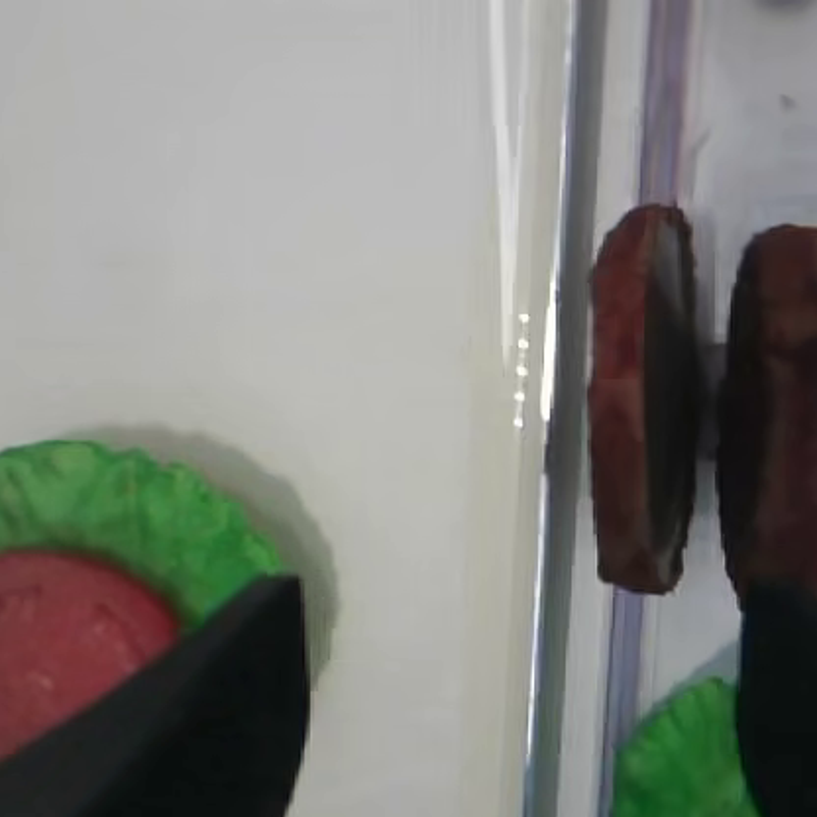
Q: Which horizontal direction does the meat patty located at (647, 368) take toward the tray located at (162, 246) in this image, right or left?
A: Left.
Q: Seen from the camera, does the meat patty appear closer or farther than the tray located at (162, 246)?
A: Closer.
